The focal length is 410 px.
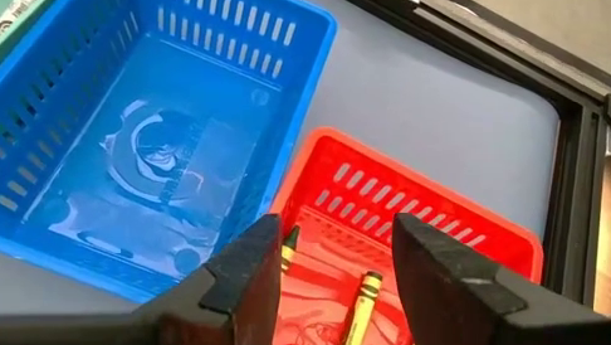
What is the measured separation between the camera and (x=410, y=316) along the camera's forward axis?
0.304 feet

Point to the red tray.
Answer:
[451, 224]

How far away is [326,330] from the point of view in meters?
0.197

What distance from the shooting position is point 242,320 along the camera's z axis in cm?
6.1

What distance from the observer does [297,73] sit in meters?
0.216

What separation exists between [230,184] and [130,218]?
0.167ft

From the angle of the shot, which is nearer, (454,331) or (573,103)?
(454,331)

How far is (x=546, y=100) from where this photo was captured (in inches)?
11.61

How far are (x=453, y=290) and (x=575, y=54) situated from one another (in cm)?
202.0

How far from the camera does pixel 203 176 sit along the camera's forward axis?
0.210 metres

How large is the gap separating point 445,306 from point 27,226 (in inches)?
7.20

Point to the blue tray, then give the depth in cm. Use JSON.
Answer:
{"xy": [138, 168], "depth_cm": 20.4}

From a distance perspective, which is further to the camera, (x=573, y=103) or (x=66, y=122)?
(x=573, y=103)

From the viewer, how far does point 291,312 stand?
7.72 inches

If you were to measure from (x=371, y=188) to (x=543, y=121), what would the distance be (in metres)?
0.174

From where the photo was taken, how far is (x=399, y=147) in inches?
9.89

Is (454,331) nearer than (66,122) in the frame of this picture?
Yes

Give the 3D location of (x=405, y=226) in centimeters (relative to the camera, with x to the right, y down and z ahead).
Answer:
(2.3, 1.2, 9.4)

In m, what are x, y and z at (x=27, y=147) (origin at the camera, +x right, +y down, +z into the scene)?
(-0.118, -0.010, 0.170)
